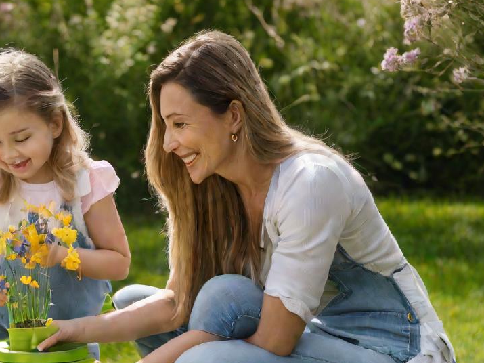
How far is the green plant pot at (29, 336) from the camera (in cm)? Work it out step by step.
Edges: (8, 334), (57, 329)
Real size ≈ 13.7 cm
Size in the image = √((57 - 8)² + (334 - 329)²) = 49 px
Focal length ≈ 970 px
Distance from the camera = focal length × real size / size in the image = 970 × 13.7 / 49 = 271.2 cm
